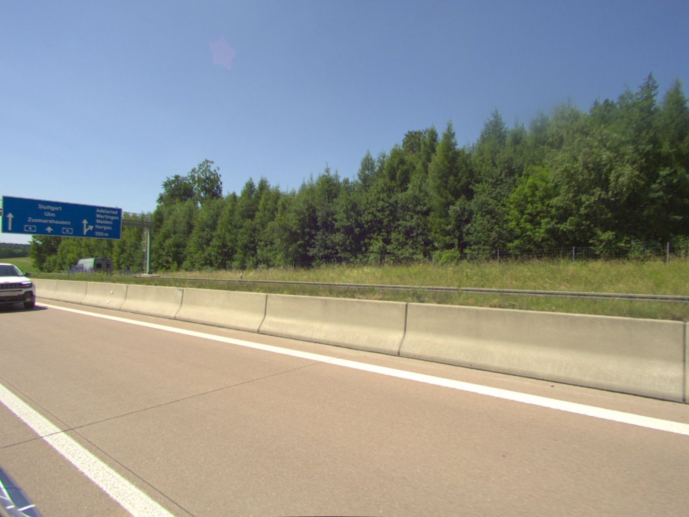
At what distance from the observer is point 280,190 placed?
59481mm

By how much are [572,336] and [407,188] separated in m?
40.7

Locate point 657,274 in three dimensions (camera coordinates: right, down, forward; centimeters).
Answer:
(1698, 83, 2385)

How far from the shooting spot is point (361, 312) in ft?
24.6

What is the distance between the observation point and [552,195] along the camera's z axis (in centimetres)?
3197

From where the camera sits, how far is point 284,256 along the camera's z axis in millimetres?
54700

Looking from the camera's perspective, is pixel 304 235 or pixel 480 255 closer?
pixel 480 255

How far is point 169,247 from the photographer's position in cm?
7286

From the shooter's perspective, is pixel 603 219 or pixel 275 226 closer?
pixel 603 219

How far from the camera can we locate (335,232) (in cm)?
4659

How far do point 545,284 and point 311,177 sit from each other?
1571 inches

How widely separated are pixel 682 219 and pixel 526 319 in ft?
103

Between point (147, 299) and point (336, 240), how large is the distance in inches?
1267

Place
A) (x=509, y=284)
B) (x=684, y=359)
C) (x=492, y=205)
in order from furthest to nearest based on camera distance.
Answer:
(x=492, y=205), (x=509, y=284), (x=684, y=359)

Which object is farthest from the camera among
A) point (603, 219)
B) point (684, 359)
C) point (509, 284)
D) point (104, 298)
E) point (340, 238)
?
point (340, 238)

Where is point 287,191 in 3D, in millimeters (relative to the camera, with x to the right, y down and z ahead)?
(-7639, -8668, 57117)

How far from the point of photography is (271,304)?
9.05 metres

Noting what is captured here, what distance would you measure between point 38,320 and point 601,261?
106 ft

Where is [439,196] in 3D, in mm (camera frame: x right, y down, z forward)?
(8664, -5589, 39799)

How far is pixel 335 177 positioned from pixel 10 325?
178 feet

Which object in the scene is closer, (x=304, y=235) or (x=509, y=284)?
(x=509, y=284)

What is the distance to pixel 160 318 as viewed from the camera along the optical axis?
11.6 metres

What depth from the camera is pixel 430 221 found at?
39755 millimetres
